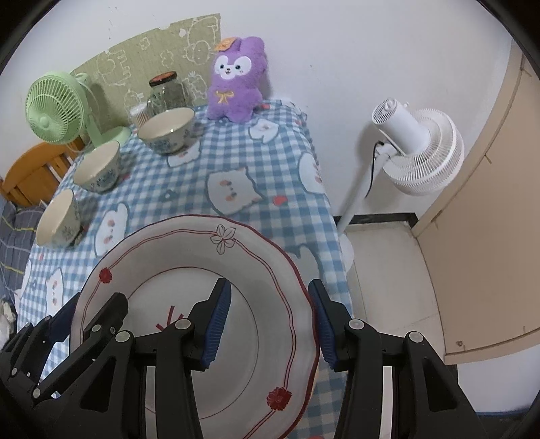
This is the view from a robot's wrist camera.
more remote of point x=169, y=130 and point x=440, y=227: point x=440, y=227
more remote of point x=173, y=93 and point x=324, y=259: point x=173, y=93
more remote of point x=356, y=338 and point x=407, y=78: point x=407, y=78
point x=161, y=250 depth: 143 mm
